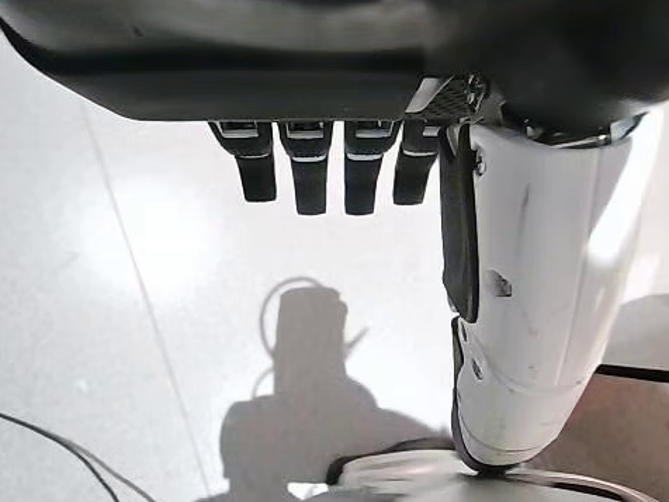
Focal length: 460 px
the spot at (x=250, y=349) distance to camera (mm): 587
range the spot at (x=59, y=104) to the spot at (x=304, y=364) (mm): 505
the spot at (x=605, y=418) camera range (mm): 583
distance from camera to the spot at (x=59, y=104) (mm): 656
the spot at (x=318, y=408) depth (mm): 573
